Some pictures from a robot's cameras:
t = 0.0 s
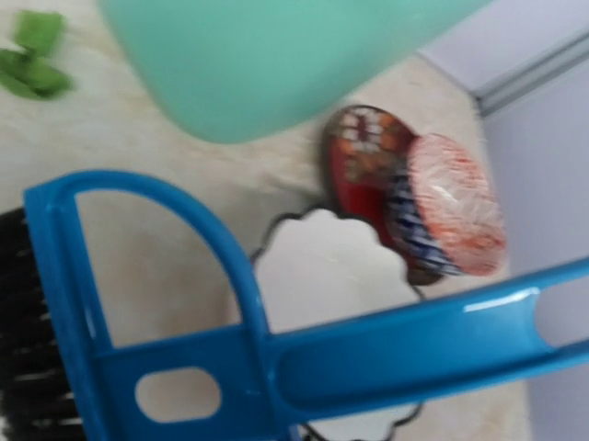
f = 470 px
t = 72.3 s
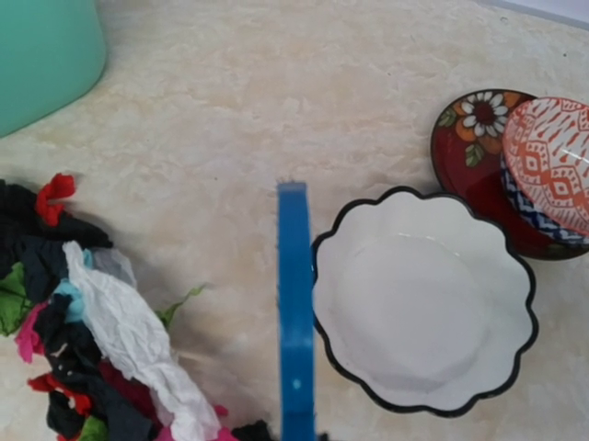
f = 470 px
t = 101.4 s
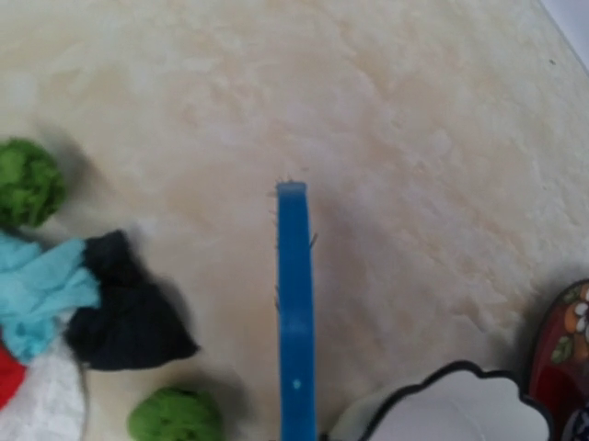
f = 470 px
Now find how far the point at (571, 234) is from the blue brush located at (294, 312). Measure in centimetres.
Around 28.7 centimetres, point to point.
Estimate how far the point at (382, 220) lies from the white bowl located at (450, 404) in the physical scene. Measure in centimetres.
roughly 10.0 centimetres
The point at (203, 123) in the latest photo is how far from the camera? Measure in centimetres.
20.7 centimetres from the camera.
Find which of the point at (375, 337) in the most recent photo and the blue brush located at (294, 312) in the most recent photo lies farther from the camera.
The point at (375, 337) in the most recent photo is more distant.
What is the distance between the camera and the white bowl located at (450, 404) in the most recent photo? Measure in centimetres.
Depth: 22.0 centimetres.
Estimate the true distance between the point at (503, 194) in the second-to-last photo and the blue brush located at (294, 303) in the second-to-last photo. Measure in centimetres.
approx 29.4 centimetres
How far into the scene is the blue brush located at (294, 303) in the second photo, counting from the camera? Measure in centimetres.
The camera is 10.1 centimetres from the blue brush located at (294, 303) in the second photo.
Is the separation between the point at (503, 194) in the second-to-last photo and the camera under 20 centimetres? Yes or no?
no
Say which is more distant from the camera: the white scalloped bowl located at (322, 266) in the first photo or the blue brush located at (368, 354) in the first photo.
It would be the white scalloped bowl.
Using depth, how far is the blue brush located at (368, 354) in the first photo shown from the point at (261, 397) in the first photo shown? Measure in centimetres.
About 2.3 centimetres, straight-line.
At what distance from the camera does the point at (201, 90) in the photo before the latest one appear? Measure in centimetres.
Maybe 39.0 centimetres.
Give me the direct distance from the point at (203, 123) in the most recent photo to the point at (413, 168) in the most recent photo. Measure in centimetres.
approx 11.7 centimetres
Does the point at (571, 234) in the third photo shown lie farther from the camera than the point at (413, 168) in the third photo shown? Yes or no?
yes
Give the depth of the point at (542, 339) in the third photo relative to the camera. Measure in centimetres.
The camera is 24.8 centimetres from the point at (542, 339) in the third photo.
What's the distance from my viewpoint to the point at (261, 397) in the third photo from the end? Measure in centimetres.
Roughly 9.0 centimetres.
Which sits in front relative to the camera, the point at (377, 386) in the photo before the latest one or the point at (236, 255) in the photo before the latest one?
The point at (377, 386) in the photo before the latest one is nearer.
